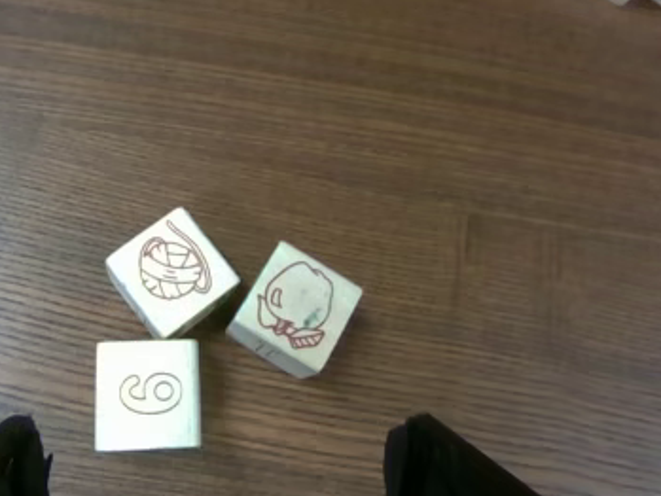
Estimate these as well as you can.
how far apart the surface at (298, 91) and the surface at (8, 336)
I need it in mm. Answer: ~138 millimetres.
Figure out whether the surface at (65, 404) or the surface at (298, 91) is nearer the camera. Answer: The surface at (65, 404).
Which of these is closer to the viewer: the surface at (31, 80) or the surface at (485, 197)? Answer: The surface at (31, 80).
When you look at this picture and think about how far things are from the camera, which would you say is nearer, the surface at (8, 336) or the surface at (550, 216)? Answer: The surface at (8, 336).
